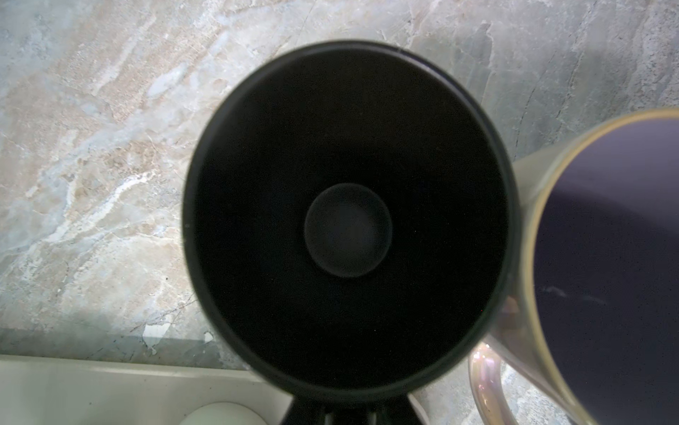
Please give distance of point <83, 35> from point <494, 16>. Measure in mm. Digits only.
=> 337
Check if point <348, 329> is closer to camera than point <83, 35>.
=> Yep
How far back from the lens is point <73, 89> (mm)? Digits only.
=> 193
distance point <348, 329> and point <157, 24>
Measure in mm. Digits only.
=> 266
Depth of point <198, 55> from the viewer (mm)? Digits only.
=> 194
point <216, 63> further than 120 millimetres from cam
=> Yep
what's the real distance point <216, 63> to point <73, 89>
Measure in mm. Digits only.
=> 117
